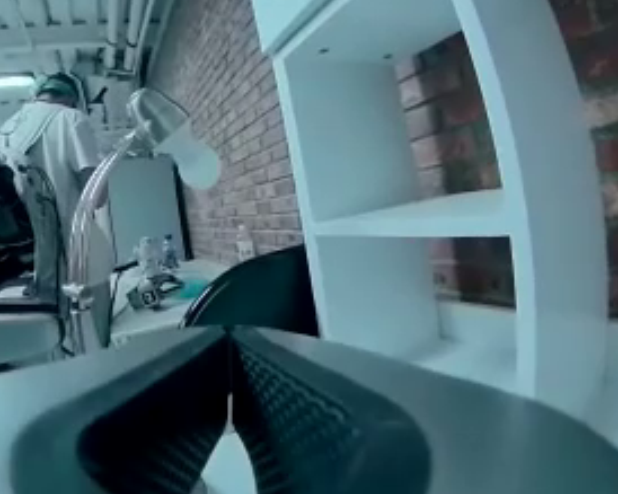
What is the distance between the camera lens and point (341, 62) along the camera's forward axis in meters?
0.456

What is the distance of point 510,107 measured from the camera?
220mm

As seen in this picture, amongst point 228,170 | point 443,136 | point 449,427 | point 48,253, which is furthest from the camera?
point 228,170

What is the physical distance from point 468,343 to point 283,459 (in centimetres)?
53.8

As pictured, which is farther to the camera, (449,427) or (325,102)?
(325,102)

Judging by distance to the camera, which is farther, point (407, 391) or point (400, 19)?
point (400, 19)

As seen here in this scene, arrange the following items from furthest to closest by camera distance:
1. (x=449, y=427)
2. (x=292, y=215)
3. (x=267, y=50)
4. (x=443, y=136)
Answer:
1. (x=292, y=215)
2. (x=443, y=136)
3. (x=267, y=50)
4. (x=449, y=427)

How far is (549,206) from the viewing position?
24.9 centimetres

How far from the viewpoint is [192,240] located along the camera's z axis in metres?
2.262

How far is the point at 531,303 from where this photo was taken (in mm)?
239

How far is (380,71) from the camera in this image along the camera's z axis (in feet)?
1.635

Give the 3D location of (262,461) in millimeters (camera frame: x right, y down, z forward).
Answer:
(-12, 67, 101)

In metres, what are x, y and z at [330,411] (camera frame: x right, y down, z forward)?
(0.006, 0.038, 0.078)

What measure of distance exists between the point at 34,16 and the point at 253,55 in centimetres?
239.3

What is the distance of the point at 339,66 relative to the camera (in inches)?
17.88

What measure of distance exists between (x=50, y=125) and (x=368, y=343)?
1.023m

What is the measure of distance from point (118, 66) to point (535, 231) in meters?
3.291

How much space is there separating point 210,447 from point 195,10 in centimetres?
194.4

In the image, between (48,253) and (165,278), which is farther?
(165,278)

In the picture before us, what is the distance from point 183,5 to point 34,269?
171.0 cm

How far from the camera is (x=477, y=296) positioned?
2.010 feet

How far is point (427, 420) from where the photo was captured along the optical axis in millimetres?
72

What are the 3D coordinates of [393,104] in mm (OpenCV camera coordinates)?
(142, -221, 516)
